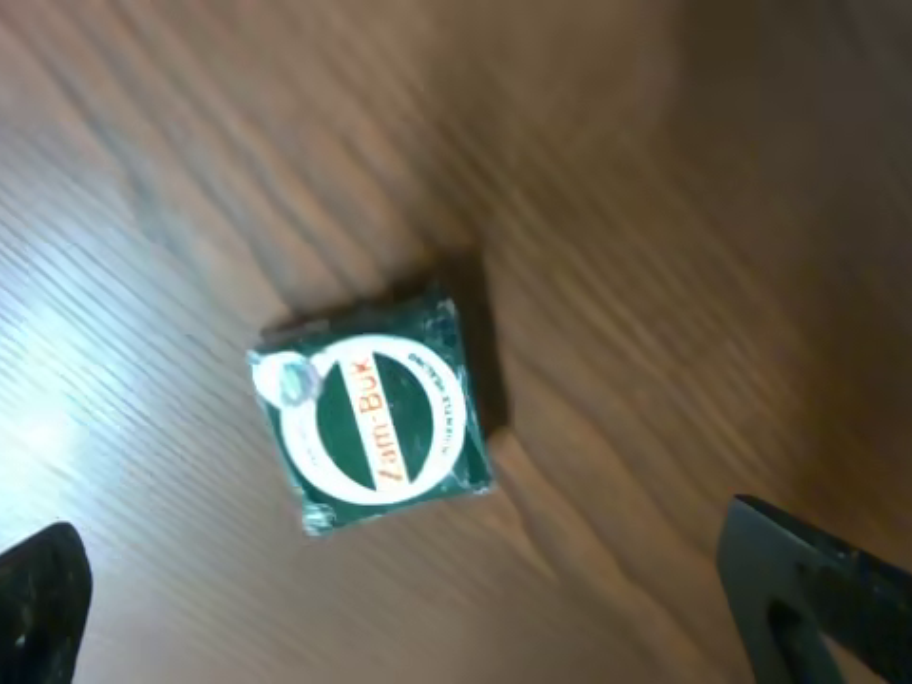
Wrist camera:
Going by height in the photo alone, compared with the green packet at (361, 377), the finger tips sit lower.
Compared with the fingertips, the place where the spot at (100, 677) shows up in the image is lower.
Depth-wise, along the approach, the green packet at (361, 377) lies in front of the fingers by 9 centimeters.
